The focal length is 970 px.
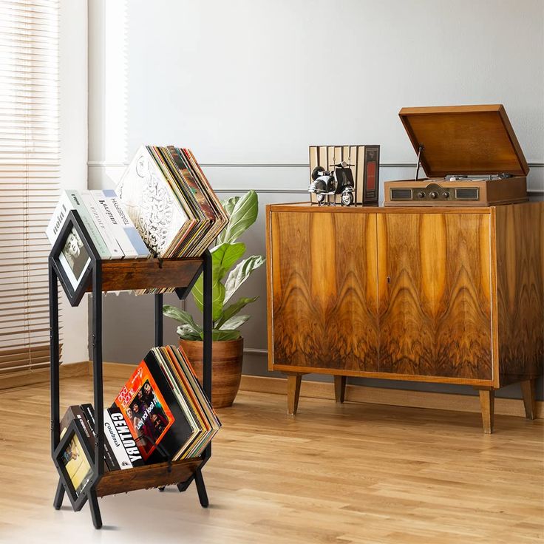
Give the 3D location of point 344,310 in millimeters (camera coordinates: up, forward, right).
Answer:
(-167, 4180, 313)

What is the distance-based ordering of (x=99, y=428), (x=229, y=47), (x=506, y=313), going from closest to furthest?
(x=99, y=428) → (x=506, y=313) → (x=229, y=47)

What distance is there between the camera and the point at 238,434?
402 cm

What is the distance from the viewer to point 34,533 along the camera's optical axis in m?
2.74

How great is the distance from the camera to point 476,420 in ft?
13.9

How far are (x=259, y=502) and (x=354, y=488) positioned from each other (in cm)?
34

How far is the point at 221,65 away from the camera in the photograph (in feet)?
16.5

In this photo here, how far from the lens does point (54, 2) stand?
17.4ft

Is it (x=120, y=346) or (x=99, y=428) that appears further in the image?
(x=120, y=346)

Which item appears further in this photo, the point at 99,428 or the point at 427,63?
the point at 427,63

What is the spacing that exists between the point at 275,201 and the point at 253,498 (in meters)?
2.12

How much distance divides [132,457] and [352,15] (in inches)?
103

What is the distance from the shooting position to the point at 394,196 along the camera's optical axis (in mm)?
4113

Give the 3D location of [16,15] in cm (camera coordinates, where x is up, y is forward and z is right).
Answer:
(135, 512, -134)

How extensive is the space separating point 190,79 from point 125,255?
2.56m

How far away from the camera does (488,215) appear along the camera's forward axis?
12.6 ft

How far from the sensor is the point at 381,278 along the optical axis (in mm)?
4090

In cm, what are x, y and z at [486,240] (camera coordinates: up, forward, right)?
(12, 387, 85)

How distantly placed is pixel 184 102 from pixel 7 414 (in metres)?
1.86

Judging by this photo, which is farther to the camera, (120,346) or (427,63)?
(120,346)

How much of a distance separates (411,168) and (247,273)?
907mm

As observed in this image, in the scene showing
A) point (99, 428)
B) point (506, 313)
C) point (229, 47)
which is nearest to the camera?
point (99, 428)

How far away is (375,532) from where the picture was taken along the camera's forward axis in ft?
8.97
